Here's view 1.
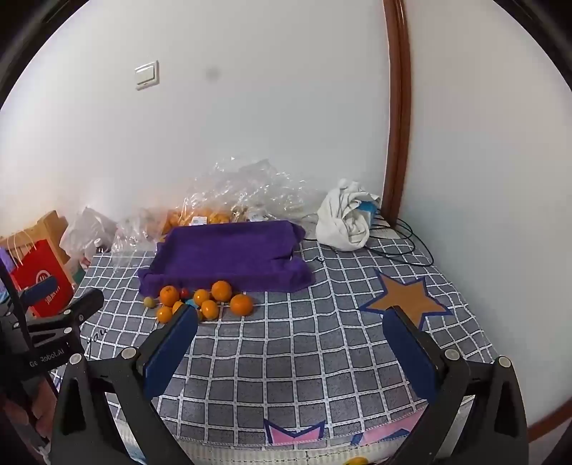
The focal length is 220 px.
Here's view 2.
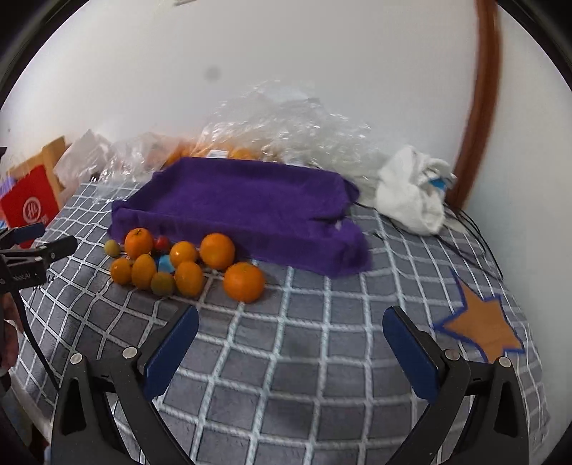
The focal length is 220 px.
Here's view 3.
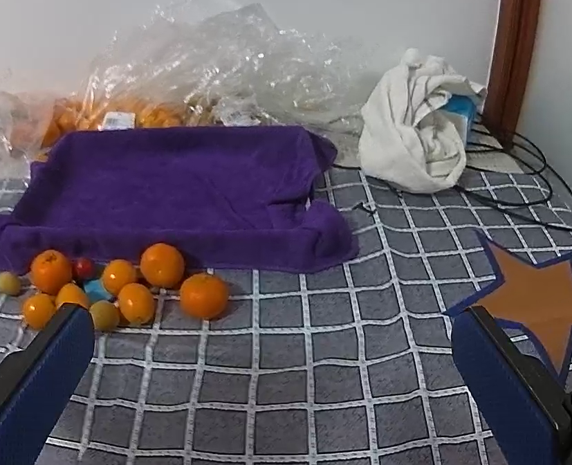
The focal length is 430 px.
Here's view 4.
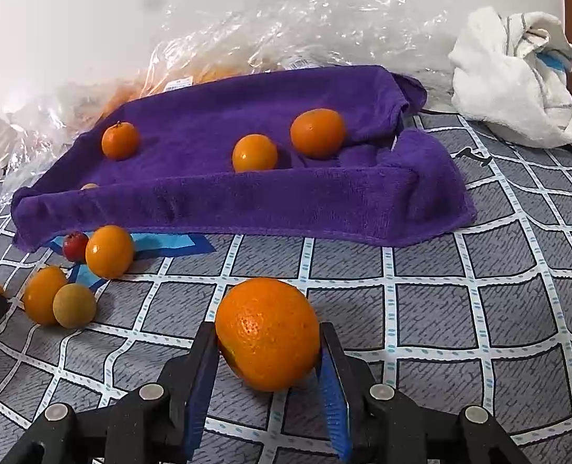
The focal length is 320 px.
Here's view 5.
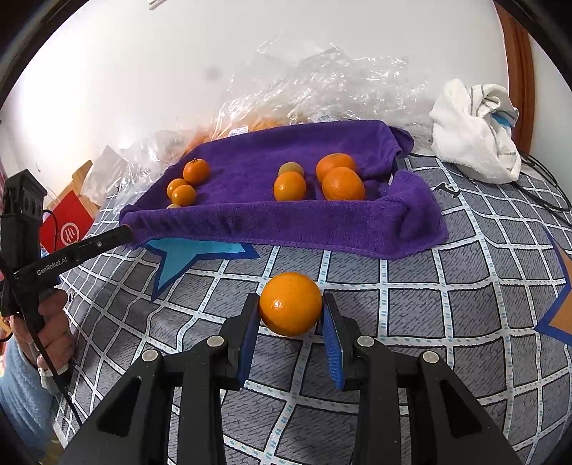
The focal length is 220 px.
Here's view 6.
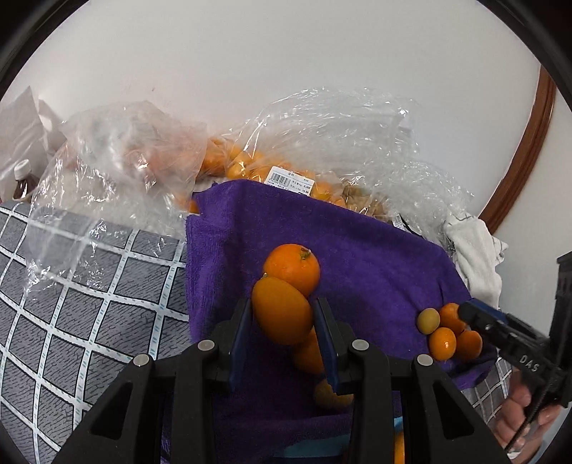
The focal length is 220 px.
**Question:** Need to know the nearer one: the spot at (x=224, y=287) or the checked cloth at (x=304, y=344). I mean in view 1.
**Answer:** The checked cloth at (x=304, y=344).

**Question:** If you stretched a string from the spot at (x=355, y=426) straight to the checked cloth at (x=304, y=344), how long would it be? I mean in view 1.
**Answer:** 15.7 cm.

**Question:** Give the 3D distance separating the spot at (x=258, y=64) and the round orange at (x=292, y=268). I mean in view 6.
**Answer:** 29.9 cm.

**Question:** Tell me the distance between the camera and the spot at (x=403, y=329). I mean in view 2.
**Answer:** 8.3 cm.

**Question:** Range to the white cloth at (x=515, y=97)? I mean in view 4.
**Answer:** 19.1 cm.

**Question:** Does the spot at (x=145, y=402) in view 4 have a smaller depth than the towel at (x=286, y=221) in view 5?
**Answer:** Yes.

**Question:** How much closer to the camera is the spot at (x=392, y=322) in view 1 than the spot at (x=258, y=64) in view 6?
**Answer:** 14.2 cm.

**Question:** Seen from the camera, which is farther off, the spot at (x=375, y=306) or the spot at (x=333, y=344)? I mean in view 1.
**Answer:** The spot at (x=375, y=306).

